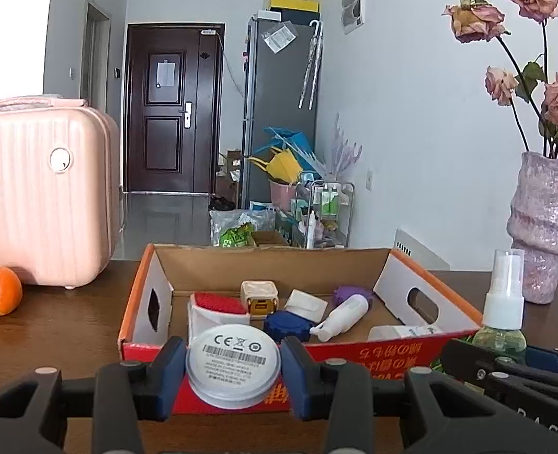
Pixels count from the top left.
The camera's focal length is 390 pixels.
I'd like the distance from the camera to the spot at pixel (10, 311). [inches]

14.9 in.

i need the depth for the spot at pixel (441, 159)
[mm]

1294 mm.

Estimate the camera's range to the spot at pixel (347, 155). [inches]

89.7 in.

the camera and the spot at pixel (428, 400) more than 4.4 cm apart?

Yes.

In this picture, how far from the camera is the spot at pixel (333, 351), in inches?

11.2 in.

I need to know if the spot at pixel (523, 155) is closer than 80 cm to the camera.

Yes.

